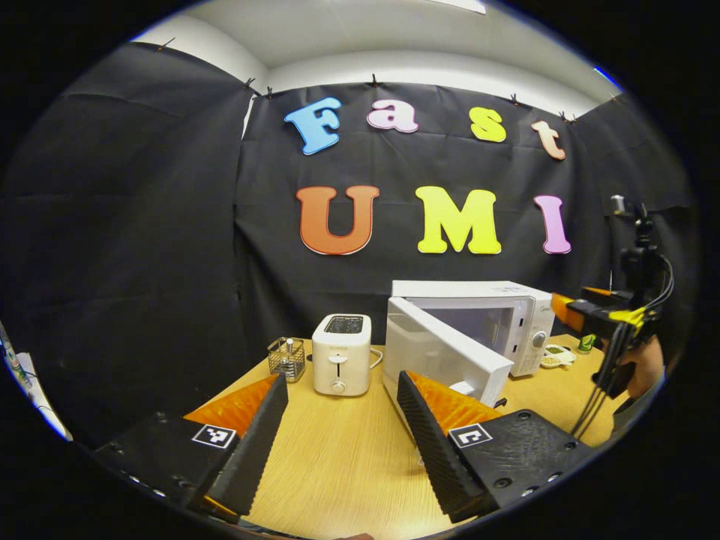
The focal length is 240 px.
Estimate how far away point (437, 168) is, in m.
0.815
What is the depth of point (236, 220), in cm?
84.7
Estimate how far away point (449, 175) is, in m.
0.809
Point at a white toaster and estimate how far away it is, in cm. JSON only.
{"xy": [343, 332], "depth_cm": 47.9}
